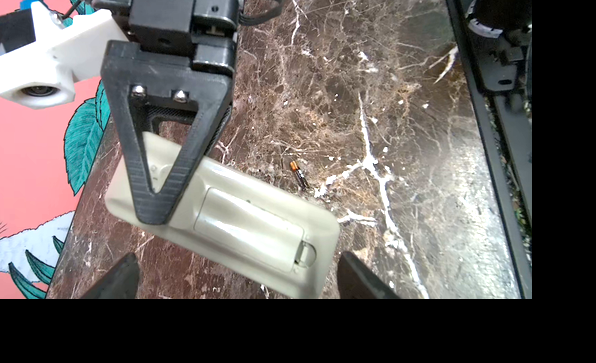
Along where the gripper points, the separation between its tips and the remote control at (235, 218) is 1.2 inches.
